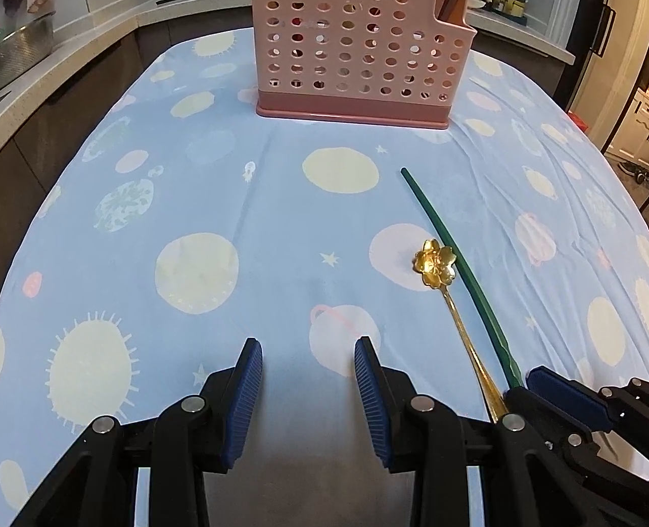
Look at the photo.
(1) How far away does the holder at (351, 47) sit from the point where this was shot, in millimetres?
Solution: 200 millimetres
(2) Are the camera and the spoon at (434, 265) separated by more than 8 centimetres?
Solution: yes
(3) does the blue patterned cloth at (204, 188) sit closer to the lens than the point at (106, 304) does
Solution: no
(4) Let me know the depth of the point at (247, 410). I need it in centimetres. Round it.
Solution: 9 centimetres
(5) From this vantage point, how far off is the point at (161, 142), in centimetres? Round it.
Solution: 23 centimetres
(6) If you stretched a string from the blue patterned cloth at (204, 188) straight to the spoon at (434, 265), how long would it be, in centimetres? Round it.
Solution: 16 centimetres
